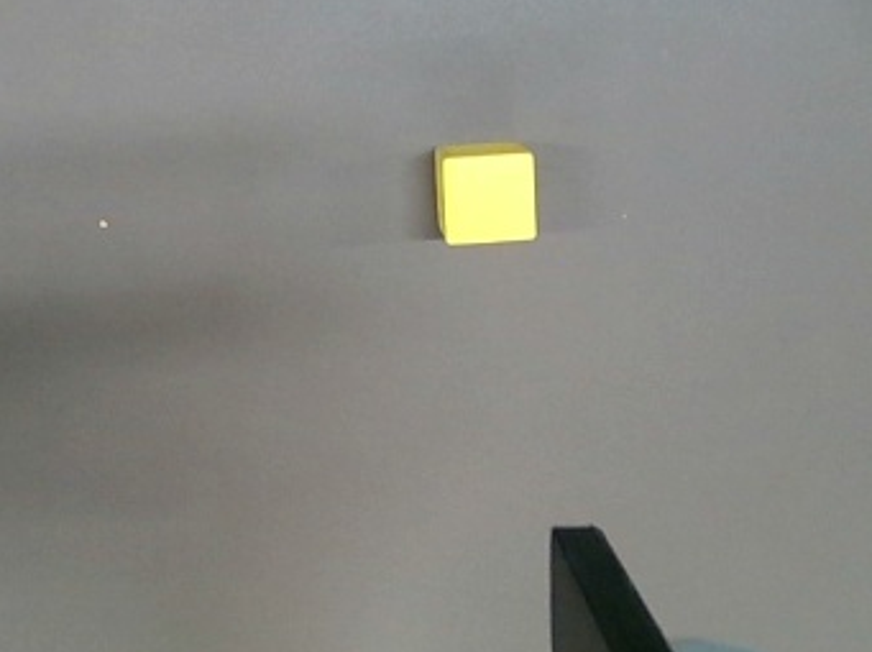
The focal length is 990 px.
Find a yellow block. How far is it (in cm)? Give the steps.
Position in the image: (482, 182)
Opposite edges: (482, 143), (489, 240)
Size in pixels = √((489 − 482)² + (240 − 143)²) = 97 px
Real size ≈ 5.4 cm
Distance from the camera = focal length × real size ÷ size in pixels = 990 × 5.4 ÷ 97 = 55.1 cm
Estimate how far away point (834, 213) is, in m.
0.59
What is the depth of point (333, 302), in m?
0.60
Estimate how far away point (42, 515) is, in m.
0.63
